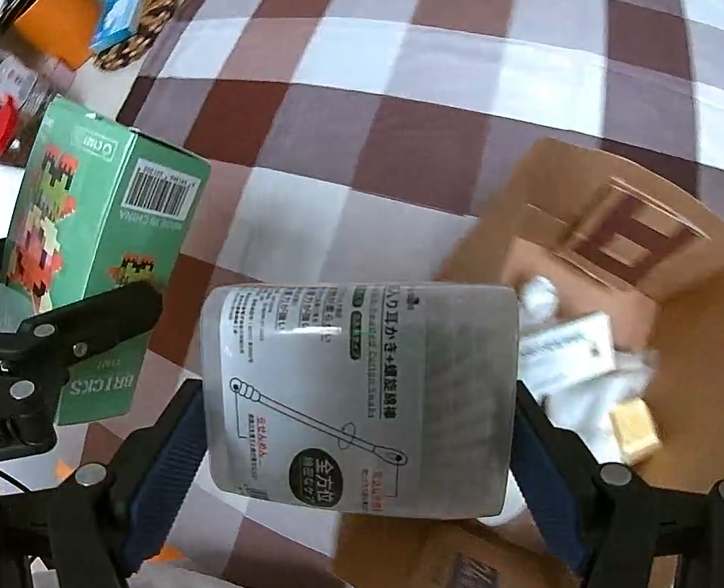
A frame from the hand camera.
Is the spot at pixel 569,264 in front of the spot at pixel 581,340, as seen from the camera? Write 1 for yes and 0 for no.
0
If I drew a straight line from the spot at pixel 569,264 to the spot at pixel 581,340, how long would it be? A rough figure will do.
9 centimetres
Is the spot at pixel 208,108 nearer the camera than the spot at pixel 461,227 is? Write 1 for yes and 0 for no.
0
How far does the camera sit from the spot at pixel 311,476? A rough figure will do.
11 centimetres
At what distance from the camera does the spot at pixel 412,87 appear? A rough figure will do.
40 centimetres
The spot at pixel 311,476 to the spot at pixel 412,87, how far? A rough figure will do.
39 centimetres
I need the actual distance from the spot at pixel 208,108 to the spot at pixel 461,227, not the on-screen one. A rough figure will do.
32 centimetres
